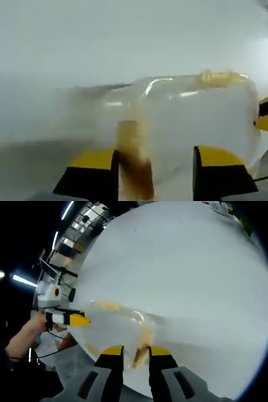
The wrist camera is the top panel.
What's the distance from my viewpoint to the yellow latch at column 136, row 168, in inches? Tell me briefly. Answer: The yellow latch at column 136, row 168 lies at roughly 4.5 inches from the camera.
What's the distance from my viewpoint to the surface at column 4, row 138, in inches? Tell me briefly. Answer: The surface at column 4, row 138 lies at roughly 4.9 inches from the camera.
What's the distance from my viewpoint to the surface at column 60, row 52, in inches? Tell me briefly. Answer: The surface at column 60, row 52 lies at roughly 6.0 inches from the camera.
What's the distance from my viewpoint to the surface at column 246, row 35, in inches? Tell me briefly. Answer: The surface at column 246, row 35 lies at roughly 14.6 inches from the camera.
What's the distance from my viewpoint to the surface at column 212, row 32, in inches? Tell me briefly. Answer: The surface at column 212, row 32 lies at roughly 11.2 inches from the camera.
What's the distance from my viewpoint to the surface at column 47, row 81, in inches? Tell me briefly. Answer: The surface at column 47, row 81 lies at roughly 5.8 inches from the camera.
